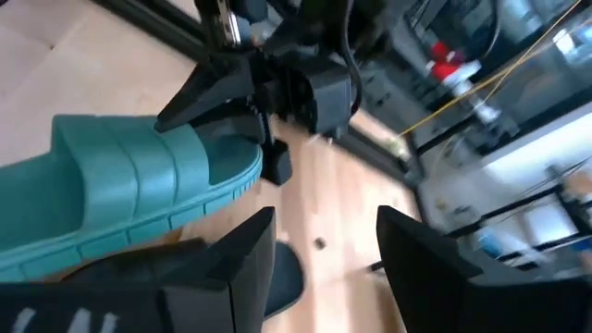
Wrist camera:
The lateral offset of the teal slide @ x=121, y=176 from the gripper fingertips is 10 cm left.
Seen from the camera, the teal slide @ x=121, y=176 lies at a depth of 15 cm.
